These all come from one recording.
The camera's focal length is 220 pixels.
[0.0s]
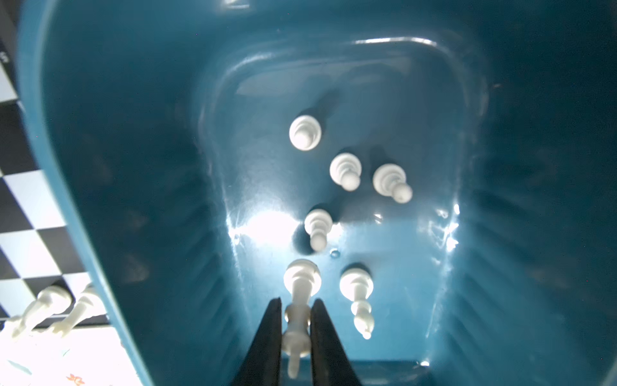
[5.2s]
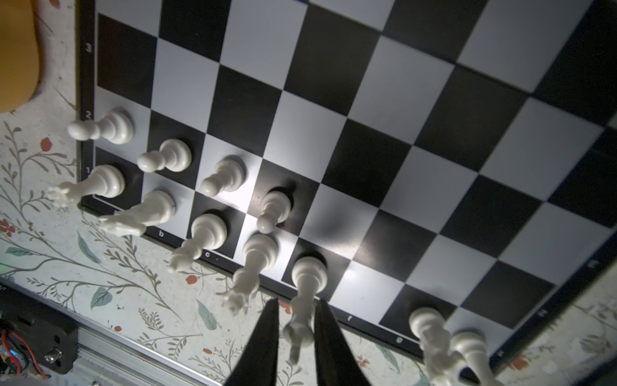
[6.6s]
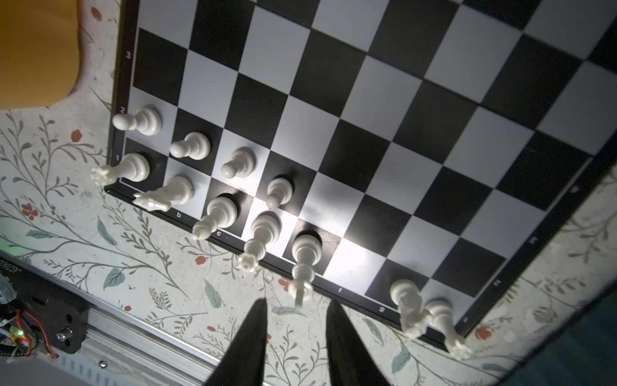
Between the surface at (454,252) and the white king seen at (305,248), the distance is 94 millimeters.
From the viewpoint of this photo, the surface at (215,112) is 133 millimeters away.
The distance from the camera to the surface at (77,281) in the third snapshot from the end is 142 millimeters.
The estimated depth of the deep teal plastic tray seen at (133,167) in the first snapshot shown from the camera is 80 millimeters.
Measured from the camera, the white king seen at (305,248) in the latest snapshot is 137 millimeters away.
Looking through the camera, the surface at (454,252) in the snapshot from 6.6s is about 135 millimeters away.
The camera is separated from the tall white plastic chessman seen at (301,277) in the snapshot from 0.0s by 110 millimeters.
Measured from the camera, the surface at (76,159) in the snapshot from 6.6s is 176 millimeters away.
